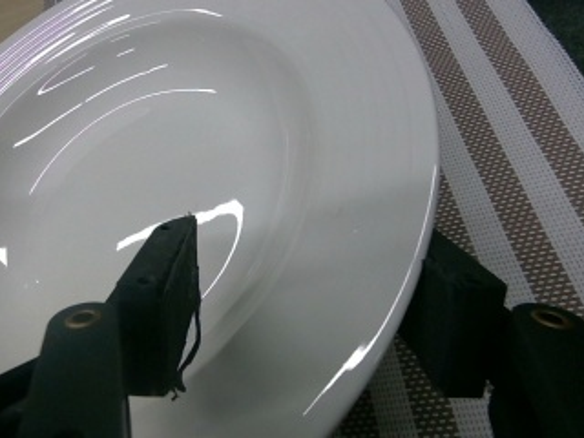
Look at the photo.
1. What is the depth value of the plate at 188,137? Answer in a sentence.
From where the picture was taken, the plate at 188,137 is about 163 millimetres away.
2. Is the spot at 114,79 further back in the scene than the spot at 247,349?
Yes.
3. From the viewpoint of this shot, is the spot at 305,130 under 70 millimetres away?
No.
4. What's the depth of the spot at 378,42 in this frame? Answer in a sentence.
The spot at 378,42 has a depth from the camera of 101 millimetres.
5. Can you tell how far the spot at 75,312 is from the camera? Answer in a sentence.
Seen from the camera, the spot at 75,312 lies at a depth of 65 millimetres.
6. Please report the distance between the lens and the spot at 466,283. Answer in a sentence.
The camera sees the spot at 466,283 at a depth of 69 millimetres.
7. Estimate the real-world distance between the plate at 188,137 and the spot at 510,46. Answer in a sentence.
The vector from the plate at 188,137 to the spot at 510,46 has a length of 143 millimetres.
